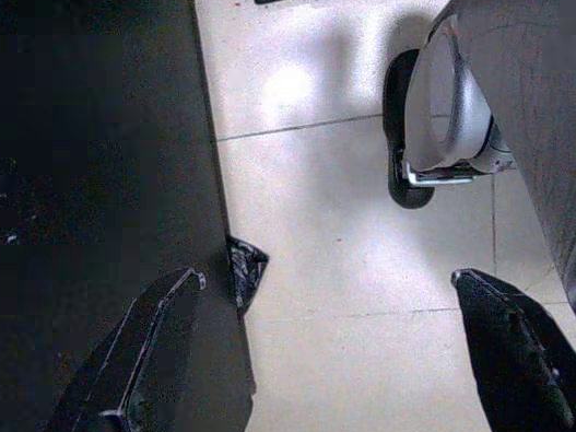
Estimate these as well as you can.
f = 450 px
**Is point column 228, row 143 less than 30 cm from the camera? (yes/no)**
no

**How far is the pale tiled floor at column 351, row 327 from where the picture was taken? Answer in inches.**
The pale tiled floor at column 351, row 327 appears at a camera distance of 27.1 in.

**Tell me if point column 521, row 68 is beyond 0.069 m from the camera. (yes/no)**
yes

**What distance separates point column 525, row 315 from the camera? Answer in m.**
From the lens, point column 525, row 315 is about 0.080 m away.

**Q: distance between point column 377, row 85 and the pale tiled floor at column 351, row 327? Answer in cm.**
Point column 377, row 85 and the pale tiled floor at column 351, row 327 are 36.1 cm apart.

